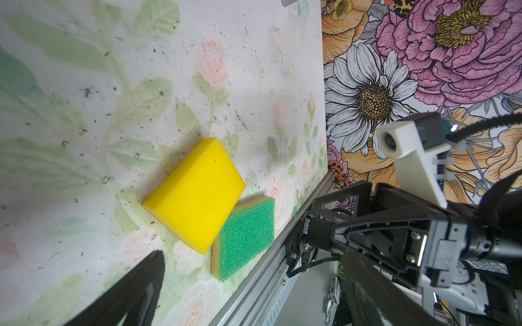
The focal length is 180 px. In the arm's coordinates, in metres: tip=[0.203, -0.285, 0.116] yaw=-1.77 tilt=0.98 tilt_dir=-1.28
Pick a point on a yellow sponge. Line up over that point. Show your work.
Yellow sponge: at (193, 201)
Where the gripper would land: (170, 220)
Offset right in the picture ≈ 0.022 m
Offset up in the picture ≈ 0.008 m
Picture right, in the arm's axes = (cos(yaw), sin(yaw)) = (cos(-1.77), sin(-1.77)) = (-0.198, -0.980)
Picture up, in the arm's axes = (-sin(yaw), cos(yaw)) = (0.980, -0.198)
Move = offset right × picture right + offset up × picture up = 0.022 × (-0.198, -0.980) + 0.008 × (0.980, -0.198) = (0.003, -0.023) m
Target = tip + move = (0.203, -0.285) + (0.003, -0.023) = (0.206, -0.308) m
Distance to move = √(0.003² + (-0.023)²) = 0.023 m
Already lined up (within 0.02 m)? 0.023 ≥ 0.02, so no
